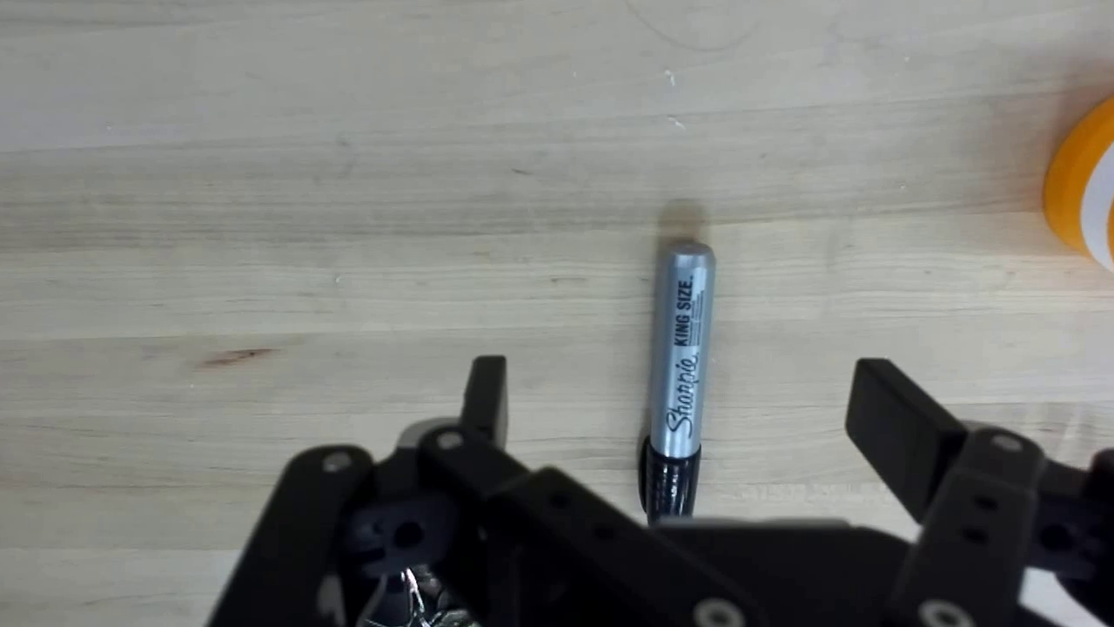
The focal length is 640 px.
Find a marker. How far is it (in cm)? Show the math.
Position in the image: (686, 264)
Opposite edges: (651, 380), (704, 385)
Apparent span = √((704 - 651)² + (385 - 380)²) = 53 px
Physical span ≈ 2.1 cm
Depth = focal length × physical span / apparent span = 640 × 2.1 / 53 = 25.4 cm
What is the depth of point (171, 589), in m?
0.36
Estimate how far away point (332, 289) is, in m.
0.27
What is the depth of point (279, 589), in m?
0.08
